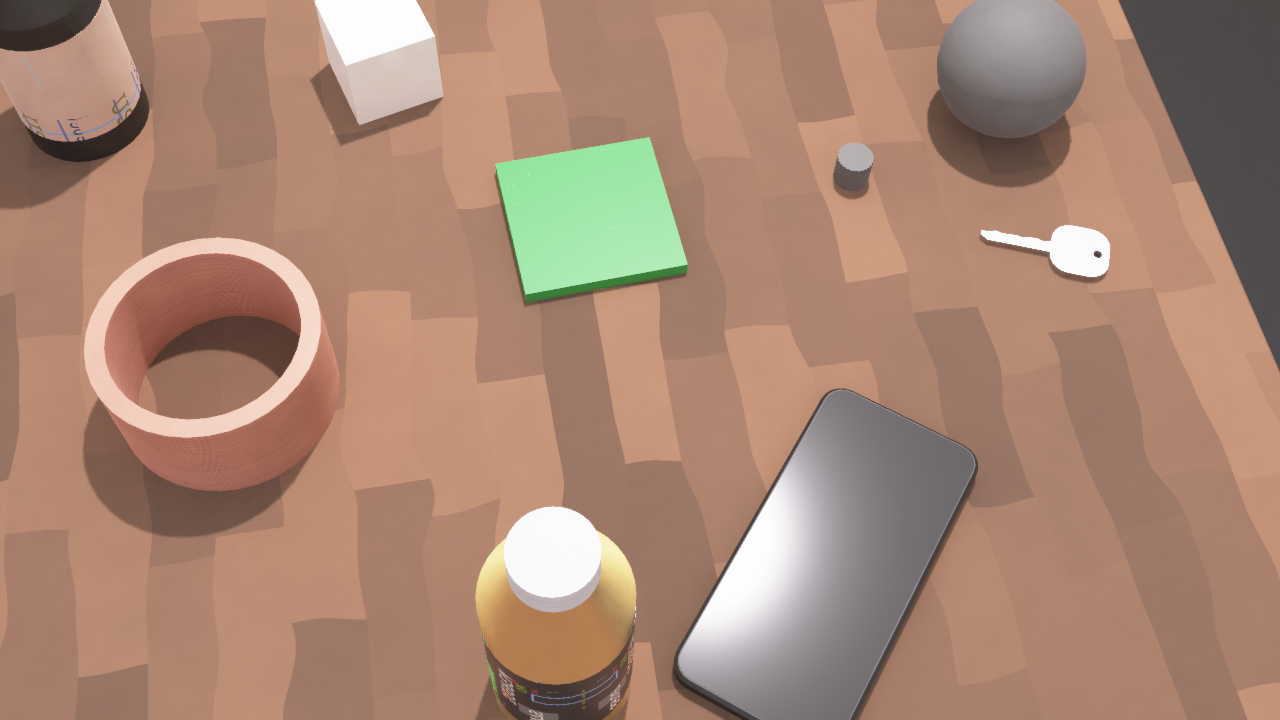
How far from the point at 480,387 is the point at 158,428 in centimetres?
13.3

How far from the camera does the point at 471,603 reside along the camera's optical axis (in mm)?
566

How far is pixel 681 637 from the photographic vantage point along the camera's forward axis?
0.561 meters

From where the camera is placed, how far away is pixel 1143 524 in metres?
0.589

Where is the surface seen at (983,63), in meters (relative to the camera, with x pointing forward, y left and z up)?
(0.639, -0.151, 0.131)

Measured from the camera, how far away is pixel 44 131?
651 mm

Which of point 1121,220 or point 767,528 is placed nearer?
point 767,528

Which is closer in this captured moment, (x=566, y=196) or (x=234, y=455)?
(x=234, y=455)

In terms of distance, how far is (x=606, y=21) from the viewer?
0.719 metres

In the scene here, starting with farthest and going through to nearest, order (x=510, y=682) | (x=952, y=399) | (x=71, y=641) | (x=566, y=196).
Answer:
(x=566, y=196)
(x=952, y=399)
(x=71, y=641)
(x=510, y=682)

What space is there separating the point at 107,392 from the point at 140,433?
2.1cm

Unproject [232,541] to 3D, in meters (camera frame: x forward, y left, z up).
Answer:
(0.577, 0.162, -0.072)

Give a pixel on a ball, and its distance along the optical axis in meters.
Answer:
(1011, 66), 0.635 meters

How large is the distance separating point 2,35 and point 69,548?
0.212 m

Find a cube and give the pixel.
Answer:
(380, 54)

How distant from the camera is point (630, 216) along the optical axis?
652mm

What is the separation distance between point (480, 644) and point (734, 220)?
226 mm

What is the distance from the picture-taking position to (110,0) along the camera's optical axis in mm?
718

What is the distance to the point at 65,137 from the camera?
2.142 ft
